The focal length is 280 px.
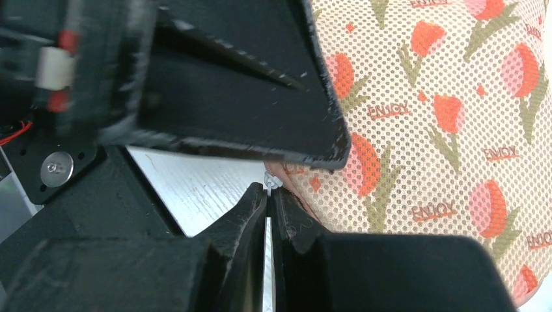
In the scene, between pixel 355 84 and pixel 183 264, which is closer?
pixel 183 264

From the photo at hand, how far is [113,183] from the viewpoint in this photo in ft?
0.73

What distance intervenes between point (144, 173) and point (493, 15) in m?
0.25

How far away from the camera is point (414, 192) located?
13.1cm

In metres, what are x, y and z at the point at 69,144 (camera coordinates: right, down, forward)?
(-0.170, -0.009, 0.233)

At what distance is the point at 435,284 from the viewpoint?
0.099ft

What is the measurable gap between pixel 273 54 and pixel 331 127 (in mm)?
33

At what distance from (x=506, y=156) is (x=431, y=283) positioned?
0.482 feet

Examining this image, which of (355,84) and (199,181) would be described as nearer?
(355,84)

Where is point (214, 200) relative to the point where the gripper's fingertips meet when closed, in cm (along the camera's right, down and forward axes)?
(-4.1, 1.5, 6.0)

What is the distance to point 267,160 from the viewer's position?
80mm

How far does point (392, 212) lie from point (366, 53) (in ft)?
0.28

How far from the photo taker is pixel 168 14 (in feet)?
0.17

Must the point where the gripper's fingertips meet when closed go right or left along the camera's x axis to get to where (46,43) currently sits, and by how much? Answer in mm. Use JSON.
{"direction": "left", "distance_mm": 46}

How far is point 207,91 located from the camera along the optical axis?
0.07 m

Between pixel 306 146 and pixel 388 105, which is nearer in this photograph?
pixel 306 146

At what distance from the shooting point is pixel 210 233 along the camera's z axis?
82 millimetres

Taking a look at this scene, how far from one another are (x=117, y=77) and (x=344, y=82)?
0.12m

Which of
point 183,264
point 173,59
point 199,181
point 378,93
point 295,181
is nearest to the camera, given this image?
point 183,264

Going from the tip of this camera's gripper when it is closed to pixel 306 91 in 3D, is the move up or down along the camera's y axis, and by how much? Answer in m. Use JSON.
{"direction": "up", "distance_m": 0.038}

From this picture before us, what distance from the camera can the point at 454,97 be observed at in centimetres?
14.4

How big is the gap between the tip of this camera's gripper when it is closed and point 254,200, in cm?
3.4

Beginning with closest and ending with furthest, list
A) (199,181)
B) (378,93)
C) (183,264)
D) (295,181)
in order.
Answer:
(183,264)
(295,181)
(378,93)
(199,181)

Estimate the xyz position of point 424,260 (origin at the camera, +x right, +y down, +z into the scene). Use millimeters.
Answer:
(17, 12, 32)

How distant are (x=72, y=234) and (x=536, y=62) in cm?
32.9

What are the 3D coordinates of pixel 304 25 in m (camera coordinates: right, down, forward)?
(0.009, -0.037, 0.080)

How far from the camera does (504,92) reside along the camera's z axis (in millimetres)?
147
